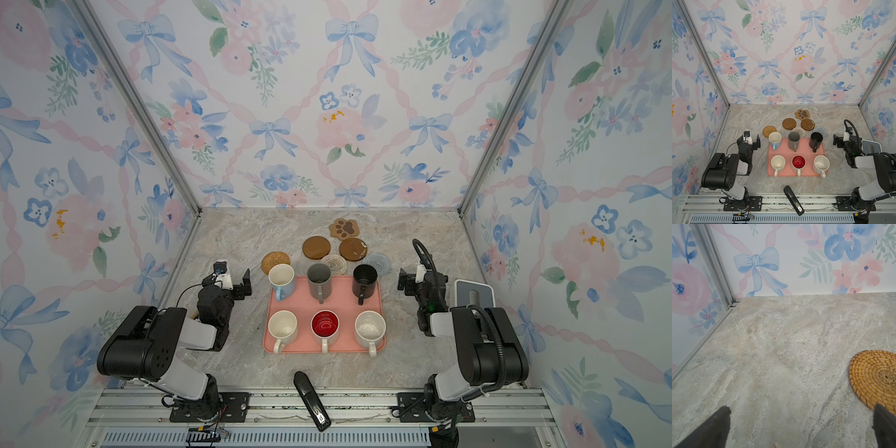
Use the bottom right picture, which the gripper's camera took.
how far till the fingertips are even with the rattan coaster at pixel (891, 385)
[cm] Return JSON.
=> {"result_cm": 8.1}
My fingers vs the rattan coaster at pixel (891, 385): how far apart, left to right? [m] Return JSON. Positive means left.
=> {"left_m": -0.130}
